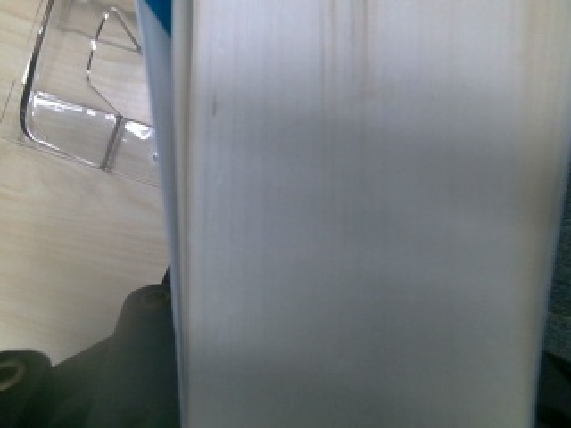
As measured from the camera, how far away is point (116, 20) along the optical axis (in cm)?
30.3

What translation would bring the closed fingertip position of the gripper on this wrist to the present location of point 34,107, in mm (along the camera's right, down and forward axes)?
(-201, -92, 182)

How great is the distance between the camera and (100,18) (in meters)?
0.302

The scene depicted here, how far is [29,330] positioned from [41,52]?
22.5 centimetres

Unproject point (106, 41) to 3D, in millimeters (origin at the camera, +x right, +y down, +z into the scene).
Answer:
(-145, -140, 301)

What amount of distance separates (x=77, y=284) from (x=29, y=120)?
138mm

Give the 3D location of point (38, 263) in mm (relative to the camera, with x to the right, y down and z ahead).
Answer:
(-197, 39, 292)

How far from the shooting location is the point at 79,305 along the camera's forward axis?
0.965 feet

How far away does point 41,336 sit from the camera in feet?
0.955

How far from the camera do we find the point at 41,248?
0.960 ft

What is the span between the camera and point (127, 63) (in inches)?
11.90

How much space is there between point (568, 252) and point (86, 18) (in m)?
1.140

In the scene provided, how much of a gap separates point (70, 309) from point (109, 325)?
3.4cm

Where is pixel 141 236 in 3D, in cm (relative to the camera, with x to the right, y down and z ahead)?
(-11.4, 1.8, 30.0)

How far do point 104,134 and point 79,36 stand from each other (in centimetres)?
8.4

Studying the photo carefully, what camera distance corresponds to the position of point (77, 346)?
0.293 m

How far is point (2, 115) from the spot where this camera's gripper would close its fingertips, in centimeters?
30.3

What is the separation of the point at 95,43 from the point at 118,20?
0.027 m

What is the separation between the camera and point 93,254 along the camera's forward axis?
0.296 metres

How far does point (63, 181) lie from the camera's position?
0.970 ft
